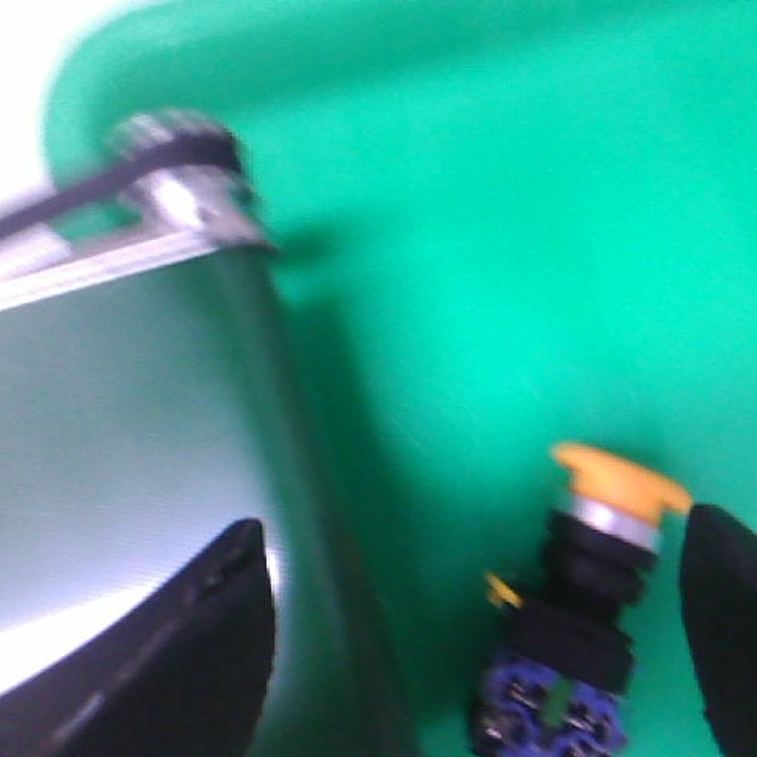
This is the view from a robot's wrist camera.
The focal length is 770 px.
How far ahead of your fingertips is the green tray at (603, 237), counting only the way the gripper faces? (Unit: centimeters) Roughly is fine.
14 centimeters
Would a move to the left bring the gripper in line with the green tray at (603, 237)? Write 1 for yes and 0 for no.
0
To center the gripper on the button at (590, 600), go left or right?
right
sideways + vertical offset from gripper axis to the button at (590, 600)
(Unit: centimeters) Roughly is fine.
right: 3 centimeters, down: 5 centimeters
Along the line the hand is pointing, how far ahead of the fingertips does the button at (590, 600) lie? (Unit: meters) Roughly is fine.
0.06 meters
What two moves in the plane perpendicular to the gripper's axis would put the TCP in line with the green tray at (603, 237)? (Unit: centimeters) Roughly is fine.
right: 4 centimeters, up: 2 centimeters
